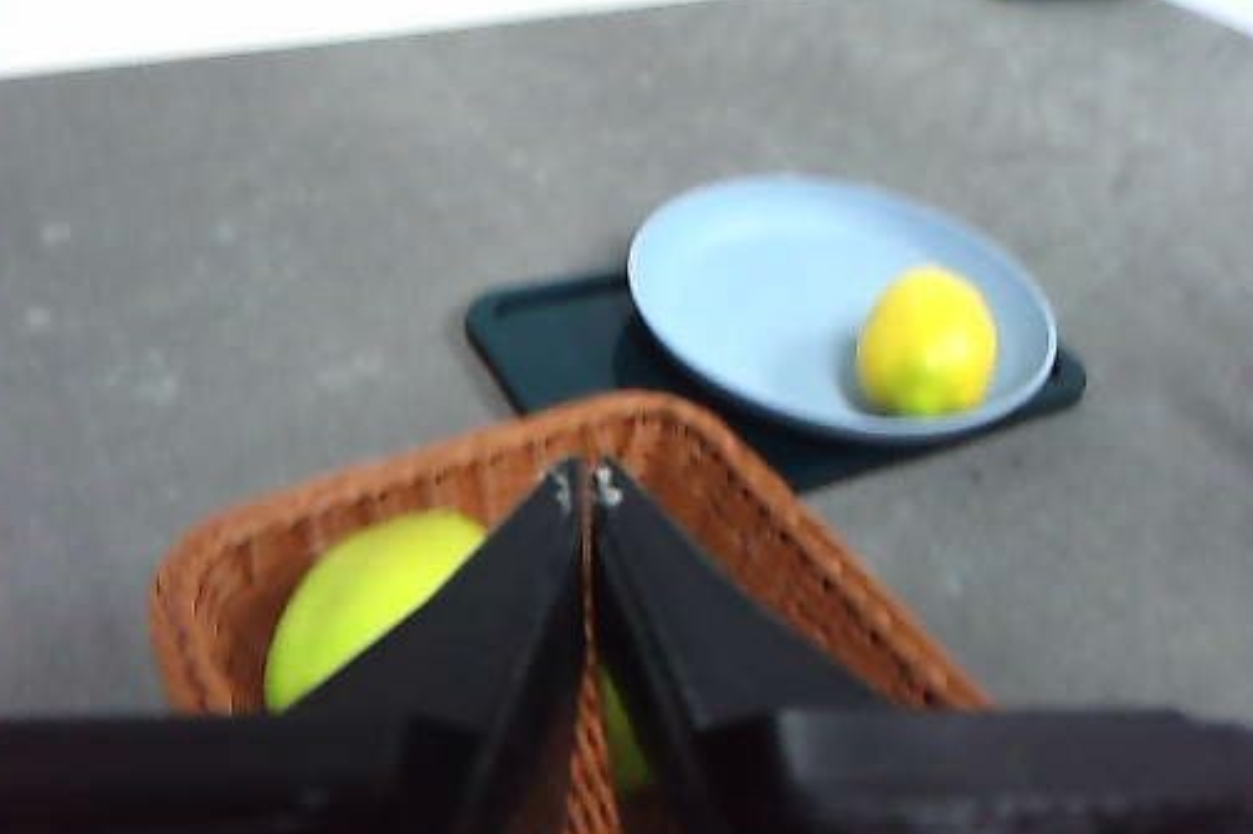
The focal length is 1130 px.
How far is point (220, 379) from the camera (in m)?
0.49
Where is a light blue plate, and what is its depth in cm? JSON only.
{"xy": [758, 272], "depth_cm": 60.4}
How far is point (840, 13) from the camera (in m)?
0.95
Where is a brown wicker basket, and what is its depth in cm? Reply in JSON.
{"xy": [222, 588], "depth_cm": 33.3}
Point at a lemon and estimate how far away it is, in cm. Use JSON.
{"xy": [930, 342], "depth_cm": 48.0}
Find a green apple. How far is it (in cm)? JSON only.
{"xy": [372, 578], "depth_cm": 30.6}
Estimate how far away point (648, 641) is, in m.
0.09
